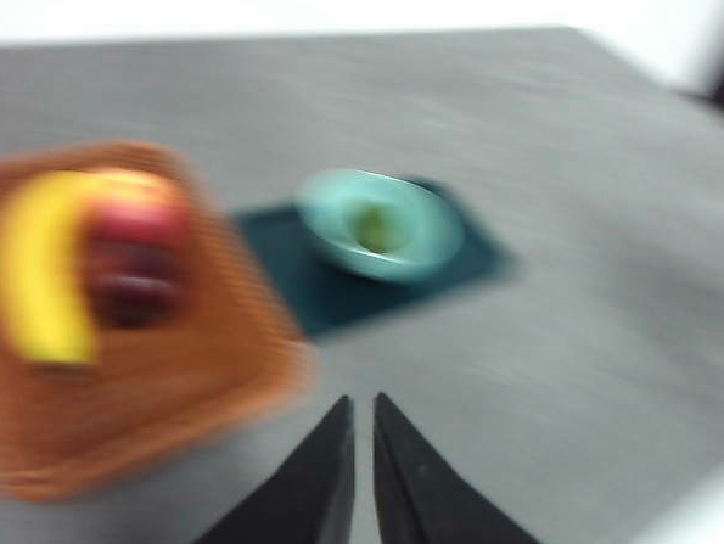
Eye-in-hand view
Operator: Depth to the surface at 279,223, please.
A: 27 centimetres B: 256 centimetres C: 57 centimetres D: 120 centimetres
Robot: C
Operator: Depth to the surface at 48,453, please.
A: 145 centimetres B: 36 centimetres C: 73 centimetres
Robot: B
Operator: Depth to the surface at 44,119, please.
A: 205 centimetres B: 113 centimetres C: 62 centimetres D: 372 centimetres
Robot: C
